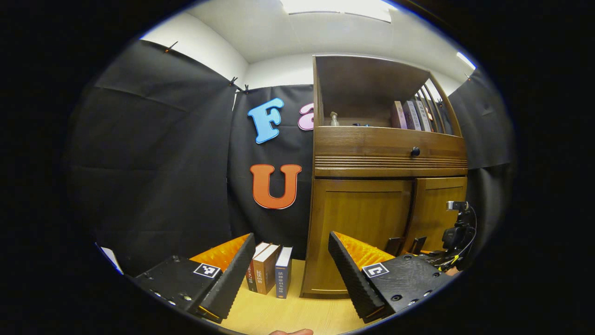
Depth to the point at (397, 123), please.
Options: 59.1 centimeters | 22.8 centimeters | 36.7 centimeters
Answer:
59.1 centimeters
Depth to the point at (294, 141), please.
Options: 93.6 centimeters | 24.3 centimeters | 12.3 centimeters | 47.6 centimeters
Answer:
93.6 centimeters
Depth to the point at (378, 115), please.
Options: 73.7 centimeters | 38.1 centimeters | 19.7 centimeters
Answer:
73.7 centimeters
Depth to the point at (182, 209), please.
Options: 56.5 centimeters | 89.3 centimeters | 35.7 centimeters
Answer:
56.5 centimeters
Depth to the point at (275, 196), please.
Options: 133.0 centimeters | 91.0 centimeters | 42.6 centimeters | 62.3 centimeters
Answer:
91.0 centimeters
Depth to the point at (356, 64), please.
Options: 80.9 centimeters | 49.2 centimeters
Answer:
49.2 centimeters
